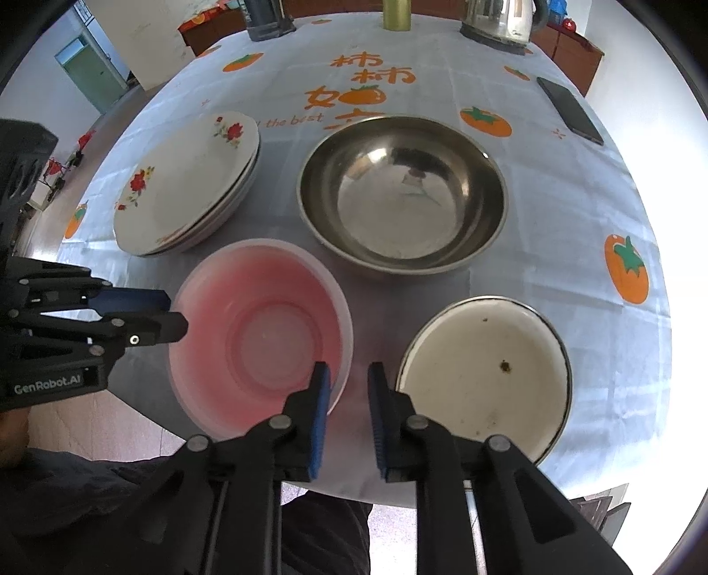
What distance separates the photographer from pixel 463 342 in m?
0.17

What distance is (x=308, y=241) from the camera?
0.677ft

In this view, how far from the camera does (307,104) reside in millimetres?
265

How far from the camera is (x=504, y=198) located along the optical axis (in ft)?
0.43

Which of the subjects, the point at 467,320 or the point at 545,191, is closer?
the point at 467,320

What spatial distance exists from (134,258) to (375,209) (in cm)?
26.3

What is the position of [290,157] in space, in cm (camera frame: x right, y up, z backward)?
(-5.5, 14.4, -23.6)

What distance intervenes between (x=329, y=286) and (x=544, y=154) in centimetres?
28.7

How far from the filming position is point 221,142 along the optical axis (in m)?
0.23

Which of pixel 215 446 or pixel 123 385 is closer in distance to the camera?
pixel 215 446

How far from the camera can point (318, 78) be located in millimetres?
285

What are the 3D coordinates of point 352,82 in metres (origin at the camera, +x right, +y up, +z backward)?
(0.009, 0.290, -0.271)

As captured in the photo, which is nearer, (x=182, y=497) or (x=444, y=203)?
(x=182, y=497)

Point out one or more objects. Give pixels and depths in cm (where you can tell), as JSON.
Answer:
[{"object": "dark appliance", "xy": [265, 17]}, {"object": "kettle", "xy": [498, 20]}, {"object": "round table", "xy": [553, 212], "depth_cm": 18.9}, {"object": "steel bowl", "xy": [402, 194], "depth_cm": 18.7}, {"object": "cream enamel bowl", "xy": [482, 375], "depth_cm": 16.4}, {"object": "green bottle", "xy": [397, 13]}]

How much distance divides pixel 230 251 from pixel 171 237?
0.07 metres

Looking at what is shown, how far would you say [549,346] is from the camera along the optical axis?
4.81 inches

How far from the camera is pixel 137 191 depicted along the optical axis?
218 millimetres

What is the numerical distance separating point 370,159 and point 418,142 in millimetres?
38
